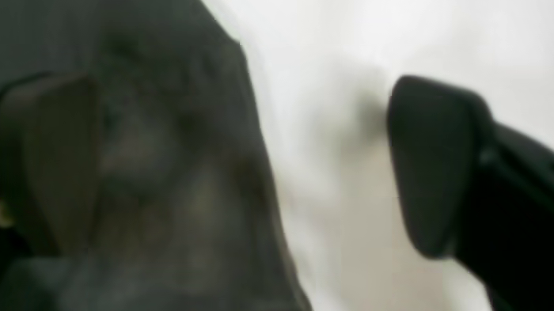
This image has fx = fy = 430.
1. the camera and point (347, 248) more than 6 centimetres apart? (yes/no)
Yes.
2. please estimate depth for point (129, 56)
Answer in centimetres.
It's roughly 10.5 centimetres from the lens.
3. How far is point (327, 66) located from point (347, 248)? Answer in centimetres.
Approximately 5.1 centimetres.
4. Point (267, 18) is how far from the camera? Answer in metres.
About 0.124 metres from the camera.
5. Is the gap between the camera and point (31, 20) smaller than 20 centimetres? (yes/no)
Yes.
